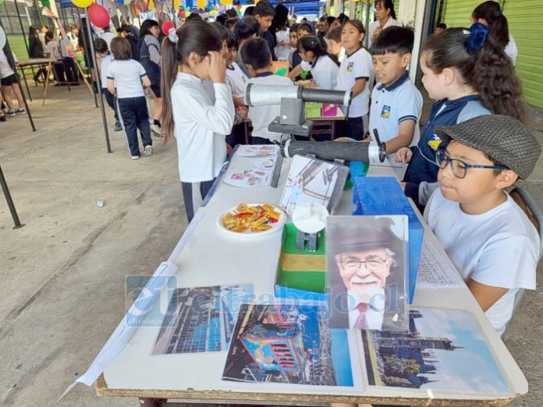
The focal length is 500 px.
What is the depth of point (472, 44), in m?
1.56
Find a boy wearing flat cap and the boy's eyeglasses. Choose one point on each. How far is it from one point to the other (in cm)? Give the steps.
Boy wearing flat cap: pixel (487, 210), depth: about 130.0 cm
Boy's eyeglasses: pixel (459, 164), depth: about 124.3 cm
Gap in the image plane: about 14.5 cm
Depth gap = 130.0 - 124.3 = 5.7 cm
Distance = sqrt(gap in the image plane^2 + depth gap^2) = sqrt(14.5^2 + 5.7^2) = 15.6 cm
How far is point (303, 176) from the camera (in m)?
1.48
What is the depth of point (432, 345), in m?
1.01
